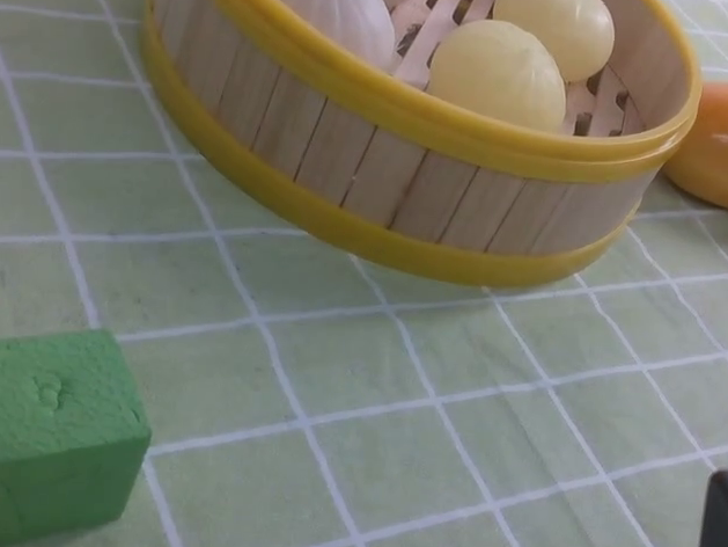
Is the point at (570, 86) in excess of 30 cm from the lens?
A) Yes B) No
A
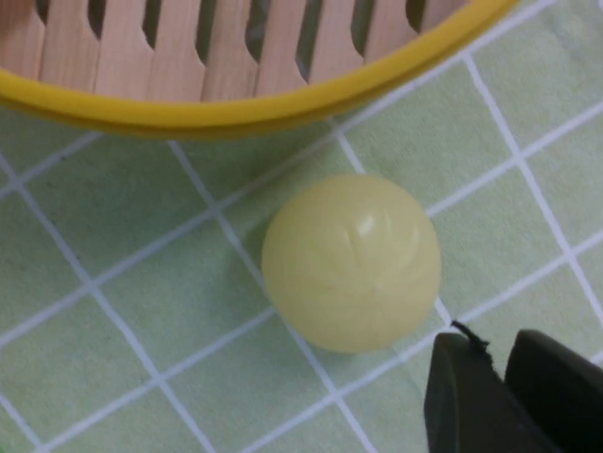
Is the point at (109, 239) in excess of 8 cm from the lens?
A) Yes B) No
A
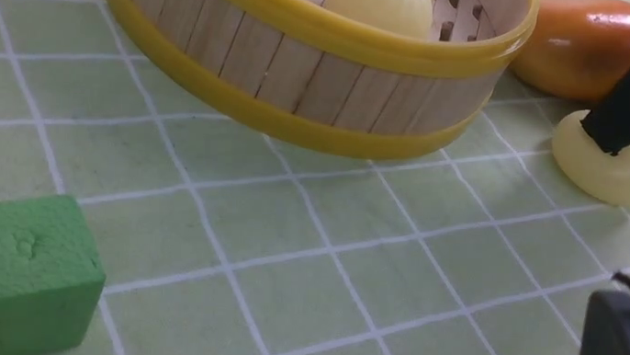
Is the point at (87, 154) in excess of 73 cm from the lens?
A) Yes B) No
B
